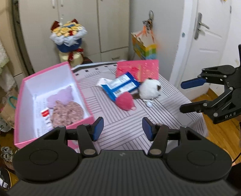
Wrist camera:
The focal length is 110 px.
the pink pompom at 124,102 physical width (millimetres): 58
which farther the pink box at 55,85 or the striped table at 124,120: pink box
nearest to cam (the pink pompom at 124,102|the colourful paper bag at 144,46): pink pompom
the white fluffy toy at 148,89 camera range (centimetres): 37.1
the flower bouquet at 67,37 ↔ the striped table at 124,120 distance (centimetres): 63.4
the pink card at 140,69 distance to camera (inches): 17.3
